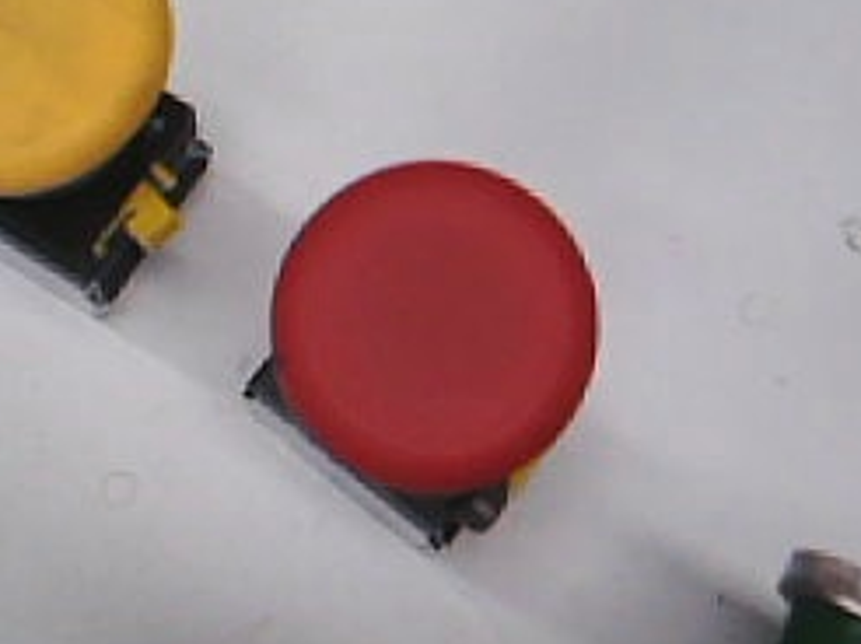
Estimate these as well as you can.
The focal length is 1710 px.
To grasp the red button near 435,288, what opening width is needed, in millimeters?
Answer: 38 mm
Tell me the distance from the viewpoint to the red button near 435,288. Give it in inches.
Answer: 7.8 in
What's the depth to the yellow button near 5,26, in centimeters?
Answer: 20.2 cm
